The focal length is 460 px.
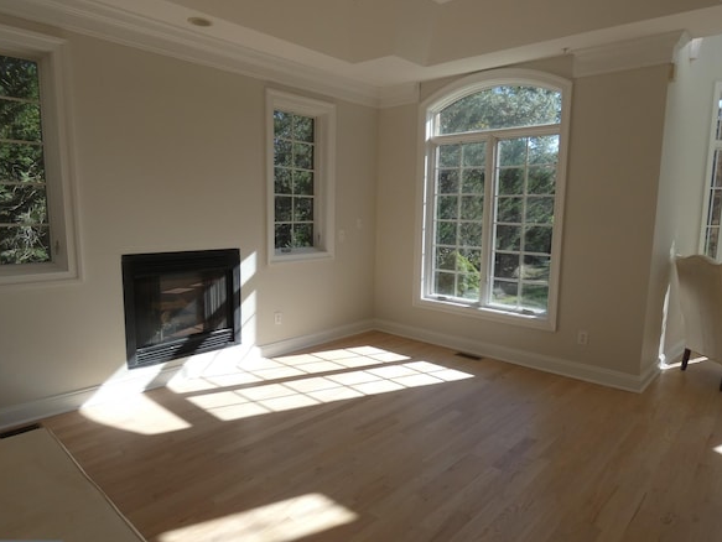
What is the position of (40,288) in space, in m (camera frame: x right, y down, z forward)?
(-2.07, 0.12, 2.98)

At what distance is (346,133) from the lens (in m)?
4.90

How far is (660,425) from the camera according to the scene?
3100 millimetres

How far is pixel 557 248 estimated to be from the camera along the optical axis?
13.2 ft

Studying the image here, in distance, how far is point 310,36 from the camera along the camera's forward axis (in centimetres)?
368

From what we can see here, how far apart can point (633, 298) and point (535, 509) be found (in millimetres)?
2197

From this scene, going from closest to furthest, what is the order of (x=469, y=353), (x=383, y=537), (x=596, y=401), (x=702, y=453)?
(x=383, y=537) < (x=702, y=453) < (x=596, y=401) < (x=469, y=353)

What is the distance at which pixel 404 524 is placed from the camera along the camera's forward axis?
2087 mm

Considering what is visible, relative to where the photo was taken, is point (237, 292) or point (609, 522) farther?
point (237, 292)

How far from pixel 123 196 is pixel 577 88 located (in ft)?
12.0

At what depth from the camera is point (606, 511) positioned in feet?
7.21

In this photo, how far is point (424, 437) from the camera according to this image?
2.90m

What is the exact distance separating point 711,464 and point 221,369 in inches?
139

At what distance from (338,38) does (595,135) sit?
2.26 meters

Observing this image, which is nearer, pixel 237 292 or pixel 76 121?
pixel 76 121

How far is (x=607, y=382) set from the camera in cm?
380

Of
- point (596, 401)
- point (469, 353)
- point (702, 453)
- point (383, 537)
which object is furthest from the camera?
point (469, 353)

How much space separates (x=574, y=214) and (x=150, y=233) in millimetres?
3440

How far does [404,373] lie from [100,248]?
2.58m

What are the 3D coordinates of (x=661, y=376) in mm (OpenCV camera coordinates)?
(2615, 920, 3980)

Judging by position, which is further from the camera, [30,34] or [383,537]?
[30,34]

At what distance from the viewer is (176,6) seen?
9.86 feet

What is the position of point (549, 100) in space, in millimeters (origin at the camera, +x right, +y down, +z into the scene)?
(1661, -1501, 4064)
